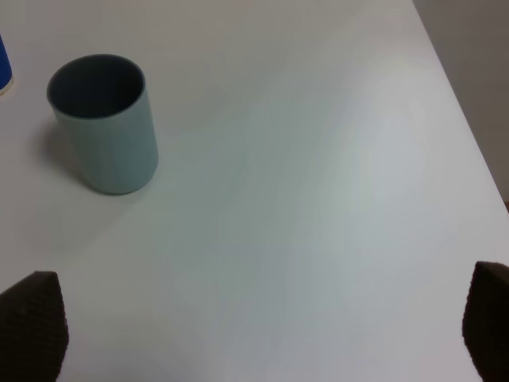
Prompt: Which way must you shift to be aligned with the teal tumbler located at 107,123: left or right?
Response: Going by the photo, left.

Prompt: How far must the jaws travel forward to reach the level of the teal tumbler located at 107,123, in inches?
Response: 8.2 inches forward.

